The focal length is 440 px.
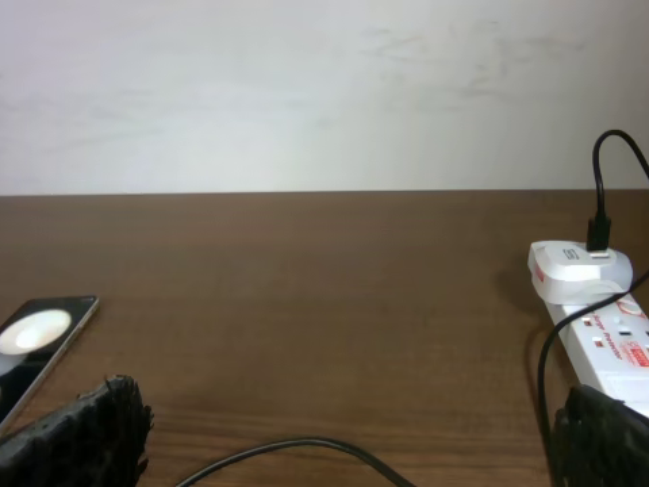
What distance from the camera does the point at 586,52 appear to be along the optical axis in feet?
1.66

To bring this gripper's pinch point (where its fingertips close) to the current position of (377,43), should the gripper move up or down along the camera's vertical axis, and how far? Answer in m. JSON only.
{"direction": "up", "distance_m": 0.281}

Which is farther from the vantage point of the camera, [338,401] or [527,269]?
[527,269]

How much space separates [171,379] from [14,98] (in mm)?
524

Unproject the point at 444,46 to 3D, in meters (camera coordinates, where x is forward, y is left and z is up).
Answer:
(0.527, -0.147, 0.242)

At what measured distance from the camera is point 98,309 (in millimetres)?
430

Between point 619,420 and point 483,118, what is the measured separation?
0.55m

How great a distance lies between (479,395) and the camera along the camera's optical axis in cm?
30.0

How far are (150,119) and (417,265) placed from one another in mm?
424

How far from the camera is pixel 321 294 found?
16.55 inches

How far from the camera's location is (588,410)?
0.08 meters

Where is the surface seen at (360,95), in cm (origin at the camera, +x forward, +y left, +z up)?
(56.9, -4.7, 19.3)

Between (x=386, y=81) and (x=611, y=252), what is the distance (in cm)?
34.3

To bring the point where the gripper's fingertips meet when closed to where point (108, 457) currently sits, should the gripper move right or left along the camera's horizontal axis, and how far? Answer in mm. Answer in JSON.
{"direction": "left", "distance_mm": 47}

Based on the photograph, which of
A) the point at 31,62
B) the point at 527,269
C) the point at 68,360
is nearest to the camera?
the point at 68,360

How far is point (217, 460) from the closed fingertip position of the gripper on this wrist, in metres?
0.22

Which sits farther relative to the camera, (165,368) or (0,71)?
(0,71)

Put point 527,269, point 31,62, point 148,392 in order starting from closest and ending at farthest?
point 148,392
point 527,269
point 31,62

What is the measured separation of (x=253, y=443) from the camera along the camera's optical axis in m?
0.29

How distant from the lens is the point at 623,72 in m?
0.51

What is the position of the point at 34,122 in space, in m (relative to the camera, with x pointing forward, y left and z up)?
(0.647, 0.410, 0.172)

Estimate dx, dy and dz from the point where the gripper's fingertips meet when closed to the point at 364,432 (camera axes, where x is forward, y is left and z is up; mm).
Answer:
(190, -20, -88)

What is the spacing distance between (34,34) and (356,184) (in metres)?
0.46

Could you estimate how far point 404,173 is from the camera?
613 millimetres

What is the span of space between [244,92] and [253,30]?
3.06 inches

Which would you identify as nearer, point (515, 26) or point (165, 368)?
point (165, 368)

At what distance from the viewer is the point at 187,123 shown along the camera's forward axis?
0.62 meters
